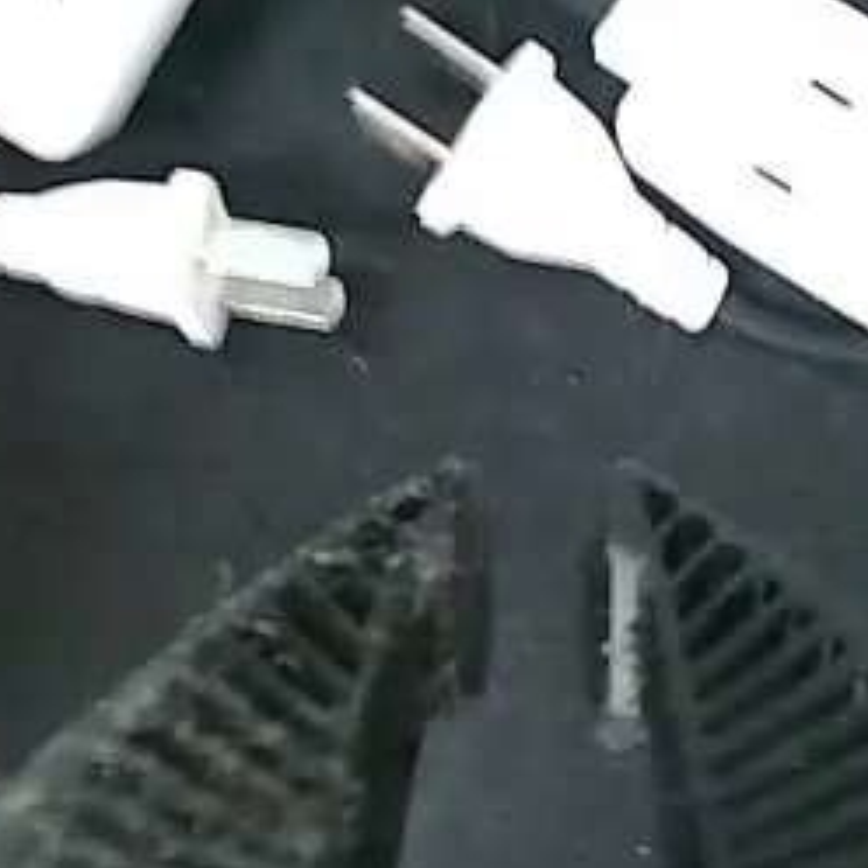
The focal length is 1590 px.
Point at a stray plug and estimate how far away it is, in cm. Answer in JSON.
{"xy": [138, 243], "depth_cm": 19.6}
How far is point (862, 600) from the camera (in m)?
0.214
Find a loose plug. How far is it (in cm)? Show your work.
Pixel: (544, 190)
Edge pixels: (472, 235), (603, 130)
Apparent size = √((603 − 472)² + (235 − 130)²) = 168 px
Actual size ≈ 2.1 cm
Depth = focal length × actual size ÷ apparent size = 1590 × 2.1 ÷ 168 = 19.9 cm
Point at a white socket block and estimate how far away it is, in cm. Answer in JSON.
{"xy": [848, 155], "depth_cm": 18.5}
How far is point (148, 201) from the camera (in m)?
0.195
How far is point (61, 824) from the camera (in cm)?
9.1
